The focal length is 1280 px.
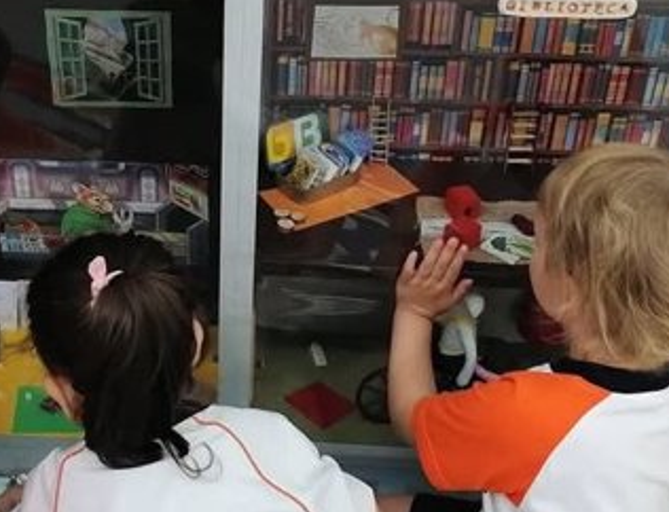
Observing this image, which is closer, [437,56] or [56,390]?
[56,390]

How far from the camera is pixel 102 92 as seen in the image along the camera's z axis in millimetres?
1810

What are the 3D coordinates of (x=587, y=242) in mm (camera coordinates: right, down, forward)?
(248, -14, 1313)

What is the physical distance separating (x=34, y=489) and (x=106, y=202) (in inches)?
26.1

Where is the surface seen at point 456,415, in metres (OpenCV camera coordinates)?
(0.13, 0.17, 1.42)

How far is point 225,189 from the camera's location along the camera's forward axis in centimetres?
156

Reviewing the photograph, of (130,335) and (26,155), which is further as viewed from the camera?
(26,155)

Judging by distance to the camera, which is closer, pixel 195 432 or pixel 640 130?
pixel 195 432

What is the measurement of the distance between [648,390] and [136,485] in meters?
0.53

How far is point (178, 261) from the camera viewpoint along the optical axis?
1884 millimetres

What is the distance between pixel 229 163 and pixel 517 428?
18.1 inches

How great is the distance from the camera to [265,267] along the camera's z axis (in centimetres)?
171

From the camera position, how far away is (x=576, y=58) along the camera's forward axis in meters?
1.76

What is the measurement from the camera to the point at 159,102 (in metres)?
1.82

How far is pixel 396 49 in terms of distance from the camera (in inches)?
68.1

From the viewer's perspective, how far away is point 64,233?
193 centimetres

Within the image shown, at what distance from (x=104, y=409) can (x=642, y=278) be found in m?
0.53

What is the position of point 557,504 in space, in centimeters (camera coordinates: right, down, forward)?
(23, 26, 137)

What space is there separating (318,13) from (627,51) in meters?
0.41

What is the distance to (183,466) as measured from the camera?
1222 millimetres

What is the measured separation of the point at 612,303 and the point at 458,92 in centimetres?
56
